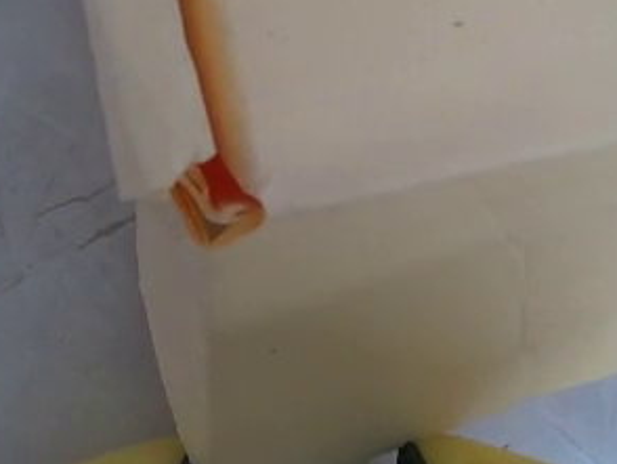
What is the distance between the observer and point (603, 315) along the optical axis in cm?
8.7

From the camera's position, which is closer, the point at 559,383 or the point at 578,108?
the point at 578,108

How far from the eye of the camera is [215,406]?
0.248ft

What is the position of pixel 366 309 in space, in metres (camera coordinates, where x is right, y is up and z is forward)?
(0.005, -0.007, 0.073)

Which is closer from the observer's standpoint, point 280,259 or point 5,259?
point 280,259

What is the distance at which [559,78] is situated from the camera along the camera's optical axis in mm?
67

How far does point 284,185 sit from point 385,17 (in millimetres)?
15

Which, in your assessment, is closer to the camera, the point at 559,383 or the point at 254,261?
the point at 254,261

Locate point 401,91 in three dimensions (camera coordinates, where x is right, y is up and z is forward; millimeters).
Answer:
(7, 11, 64)

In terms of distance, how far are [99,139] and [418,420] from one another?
46 mm

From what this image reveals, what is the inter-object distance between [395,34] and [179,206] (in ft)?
0.070

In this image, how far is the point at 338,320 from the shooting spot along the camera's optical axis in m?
0.073

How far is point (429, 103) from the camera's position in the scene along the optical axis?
6.5cm

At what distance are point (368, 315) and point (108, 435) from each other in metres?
0.037

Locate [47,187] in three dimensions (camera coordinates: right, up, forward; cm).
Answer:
(-2.8, 0.5, 8.9)

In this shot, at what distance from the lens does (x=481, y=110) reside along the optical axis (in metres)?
0.066

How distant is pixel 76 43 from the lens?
0.089 metres

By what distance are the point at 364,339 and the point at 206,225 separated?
2.1cm

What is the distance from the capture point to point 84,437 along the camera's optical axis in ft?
0.302

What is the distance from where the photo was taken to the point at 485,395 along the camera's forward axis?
9.0 centimetres
